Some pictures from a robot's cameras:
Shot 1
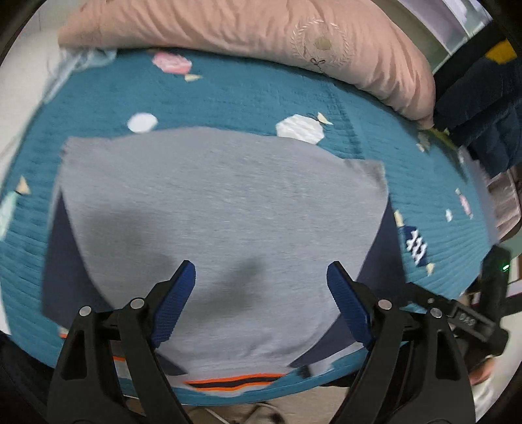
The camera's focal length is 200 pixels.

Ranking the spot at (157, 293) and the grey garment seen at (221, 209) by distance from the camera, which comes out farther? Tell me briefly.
Probably the grey garment seen at (221, 209).
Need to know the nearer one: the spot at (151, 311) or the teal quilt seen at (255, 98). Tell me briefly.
Closer: the spot at (151, 311)
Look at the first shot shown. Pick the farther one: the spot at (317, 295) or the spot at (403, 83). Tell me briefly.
The more distant is the spot at (403, 83).
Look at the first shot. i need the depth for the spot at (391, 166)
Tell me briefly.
Around 32.4 cm.
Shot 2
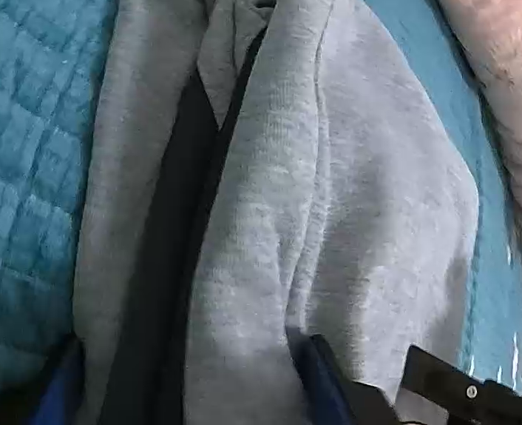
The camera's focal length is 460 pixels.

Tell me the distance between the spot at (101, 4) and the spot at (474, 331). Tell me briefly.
Close to 52.9 cm.
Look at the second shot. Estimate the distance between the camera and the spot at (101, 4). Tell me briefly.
Roughly 11.5 cm.
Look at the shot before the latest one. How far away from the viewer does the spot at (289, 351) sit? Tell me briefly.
The spot at (289, 351) sits about 15.9 cm away.
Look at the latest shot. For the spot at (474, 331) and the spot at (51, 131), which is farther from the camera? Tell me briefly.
It would be the spot at (474, 331).
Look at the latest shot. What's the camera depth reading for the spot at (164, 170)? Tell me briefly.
12.1 cm from the camera.
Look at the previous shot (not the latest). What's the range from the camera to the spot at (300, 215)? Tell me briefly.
The spot at (300, 215) sits about 21.8 cm away.
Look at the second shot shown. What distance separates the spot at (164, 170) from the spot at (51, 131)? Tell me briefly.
Around 3.3 cm, point to point.
